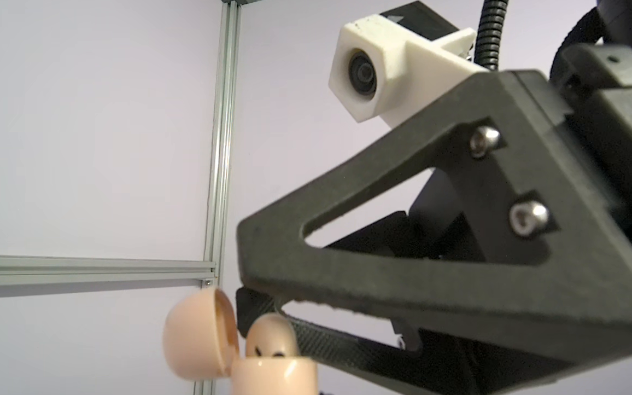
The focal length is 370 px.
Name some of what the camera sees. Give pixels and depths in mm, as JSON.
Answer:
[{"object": "lid", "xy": [194, 335], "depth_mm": 86}, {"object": "seated earbud", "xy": [269, 340], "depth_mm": 85}]

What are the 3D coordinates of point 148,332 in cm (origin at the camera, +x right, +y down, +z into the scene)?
(-28.7, 21.5, 59.6)

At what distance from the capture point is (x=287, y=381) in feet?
0.26

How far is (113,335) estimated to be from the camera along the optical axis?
0.53 metres

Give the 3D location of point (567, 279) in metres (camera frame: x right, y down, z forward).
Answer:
(0.048, 0.015, 0.077)

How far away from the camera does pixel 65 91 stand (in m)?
0.46

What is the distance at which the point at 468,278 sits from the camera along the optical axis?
3.14 inches

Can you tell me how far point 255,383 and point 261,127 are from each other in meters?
0.73

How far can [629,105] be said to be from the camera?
0.303ft

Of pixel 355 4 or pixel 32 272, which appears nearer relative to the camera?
pixel 32 272

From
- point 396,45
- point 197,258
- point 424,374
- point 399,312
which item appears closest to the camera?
point 399,312

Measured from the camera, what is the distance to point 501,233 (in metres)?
0.09

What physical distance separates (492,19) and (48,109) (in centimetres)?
49.5

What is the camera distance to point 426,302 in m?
0.08

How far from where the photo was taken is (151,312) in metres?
0.61

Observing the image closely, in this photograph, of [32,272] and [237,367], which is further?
[32,272]

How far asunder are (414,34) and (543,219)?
0.10 metres

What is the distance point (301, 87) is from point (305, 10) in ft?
0.51
